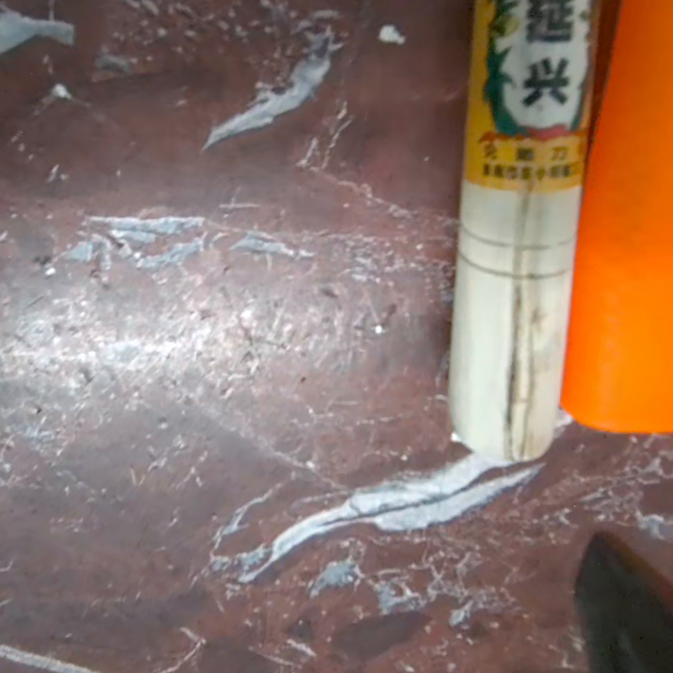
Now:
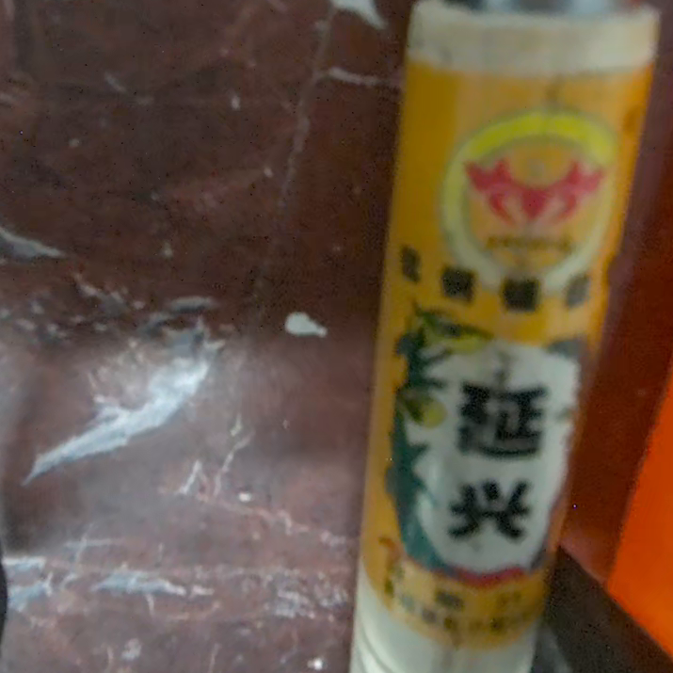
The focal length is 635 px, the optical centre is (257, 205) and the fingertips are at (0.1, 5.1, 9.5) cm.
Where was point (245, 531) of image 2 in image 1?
[340, 200]
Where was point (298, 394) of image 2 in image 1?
[383, 88]
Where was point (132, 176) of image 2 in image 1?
out of view
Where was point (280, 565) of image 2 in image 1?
[359, 232]
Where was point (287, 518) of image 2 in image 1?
[368, 190]
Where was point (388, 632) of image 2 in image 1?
[483, 206]
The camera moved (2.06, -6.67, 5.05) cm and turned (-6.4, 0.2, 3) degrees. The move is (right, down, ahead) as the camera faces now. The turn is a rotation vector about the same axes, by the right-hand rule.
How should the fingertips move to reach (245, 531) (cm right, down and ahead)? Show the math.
In image 1: (340, 200)
Lens distortion: small
With the camera's turn undone = (340, 200) rotated by (6.4, -0.2, -3) degrees = (336, 124)
Parallax in y = 124 - 531 = -407 px
Pixels from centre = 124 - 205 = -81 px
Depth = (focal length * move down - pixels from centre * move ahead) / parallax = (635 * (-6.67) - (-81) * 5.05) / (-407) = (-4235.45 - (-409.05)) / (-407) = -3826.4 / (-407) = 9.4 cm
Right of the camera ≈ -0.2 cm
Down from the camera ≈ 4.5 cm
Offset = (right, down, depth) - fingertips = (-0.2, 4.5, 9.4) - (0.1, 5.1, 9.5) = (-0.3, -0.6, -0.1) cm
Would closing now pinch that exact spot? yes
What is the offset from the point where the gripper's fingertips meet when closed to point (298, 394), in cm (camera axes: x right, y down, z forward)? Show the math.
In image 1: (383, 88)
Lens distortion: small
With the camera's turn undone = (383, 88) rotated by (6.4, -0.2, -3) degrees = (376, 6)
Parallax in y = 6 - 394 = -388 px
Pixels from centre = 6 - 205 = -199 px
Depth = (focal length * move down - pixels from centre * move ahead) / parallax = (635 * (-6.67) - (-199) * 5.05) / (-388) = (-4235.45 - (-1004.95)) / (-388) = -3230.5 / (-388) = 8.3 cm
Right of the camera ≈ 0.5 cm
Down from the camera ≈ 2.3 cm
Offset = (right, down, depth) - fingertips = (0.5, 2.3, 8.3) - (0.1, 5.1, 9.5) = (0.4, -2.8, -1.2) cm
Would closing now pinch that exact spot? no
